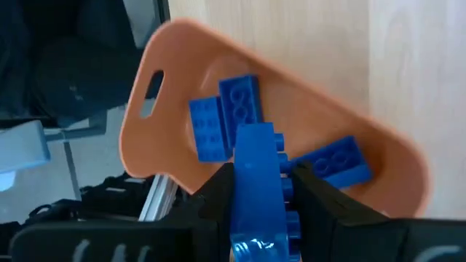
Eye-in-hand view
- Sweeping a sheet leftward across the whole view, which ends up covered last: the blue block at [214, 152] or the blue brick at [340, 167]?
- the blue block
- Looking through the camera, which side of the blue brick at [340, 167] does the blue block at [214, 152] sit on, right or left?
- left
